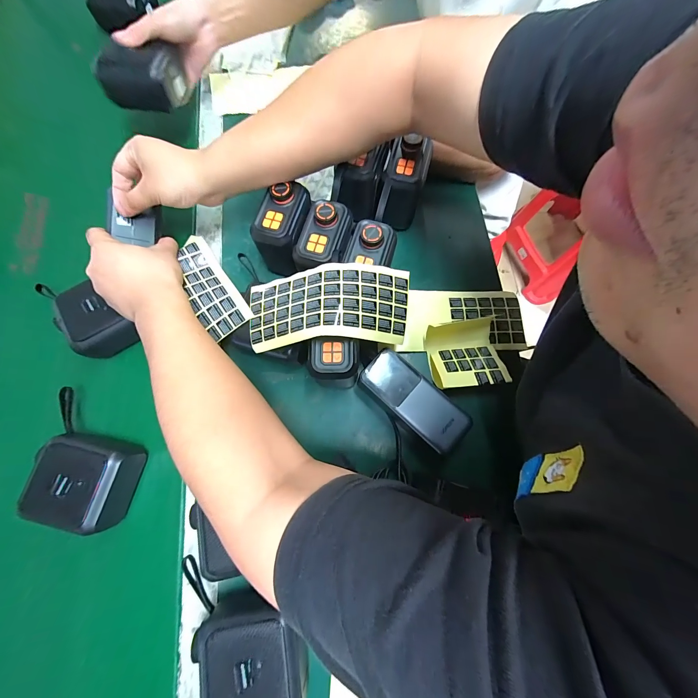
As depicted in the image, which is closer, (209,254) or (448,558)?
(448,558)

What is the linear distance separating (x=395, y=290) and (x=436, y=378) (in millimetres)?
120

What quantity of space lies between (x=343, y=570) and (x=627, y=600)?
10.9cm

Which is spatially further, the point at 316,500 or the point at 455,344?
the point at 455,344

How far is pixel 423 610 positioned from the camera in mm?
122

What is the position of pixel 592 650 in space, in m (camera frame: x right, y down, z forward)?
(0.078, 0.097, 0.096)

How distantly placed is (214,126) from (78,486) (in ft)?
1.853

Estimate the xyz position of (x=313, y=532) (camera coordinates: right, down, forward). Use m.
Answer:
(-0.019, 0.100, 0.162)

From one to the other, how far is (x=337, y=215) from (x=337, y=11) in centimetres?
53.5

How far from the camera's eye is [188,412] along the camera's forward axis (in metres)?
0.213

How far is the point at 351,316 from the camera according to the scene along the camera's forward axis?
306 mm

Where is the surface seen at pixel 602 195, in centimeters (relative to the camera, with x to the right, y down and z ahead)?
(6.5, -3.9, 7.6)

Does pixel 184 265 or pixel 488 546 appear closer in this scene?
pixel 488 546

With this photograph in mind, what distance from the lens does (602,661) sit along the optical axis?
0.093m

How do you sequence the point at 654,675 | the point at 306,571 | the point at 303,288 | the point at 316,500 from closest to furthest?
the point at 654,675
the point at 306,571
the point at 316,500
the point at 303,288

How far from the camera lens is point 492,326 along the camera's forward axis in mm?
400

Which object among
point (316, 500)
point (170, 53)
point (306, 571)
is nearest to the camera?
point (306, 571)

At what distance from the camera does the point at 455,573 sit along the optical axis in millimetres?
127

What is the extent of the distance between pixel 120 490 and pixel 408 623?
35.4 centimetres

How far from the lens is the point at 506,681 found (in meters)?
0.100

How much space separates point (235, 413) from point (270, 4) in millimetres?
667

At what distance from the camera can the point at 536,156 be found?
23.7 centimetres

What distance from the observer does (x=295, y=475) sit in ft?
0.676
